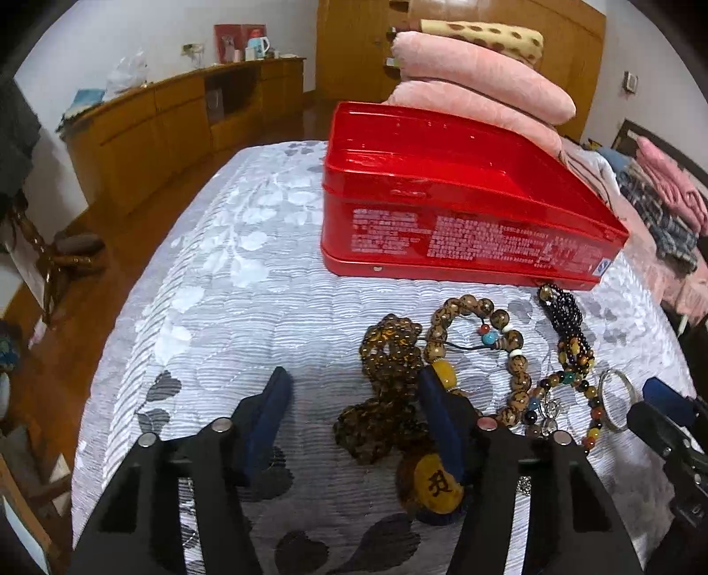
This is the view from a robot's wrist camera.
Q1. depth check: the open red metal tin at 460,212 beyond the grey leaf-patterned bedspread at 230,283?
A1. Nope.

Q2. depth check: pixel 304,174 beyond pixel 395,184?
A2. Yep.

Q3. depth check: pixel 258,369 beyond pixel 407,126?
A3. Nope.

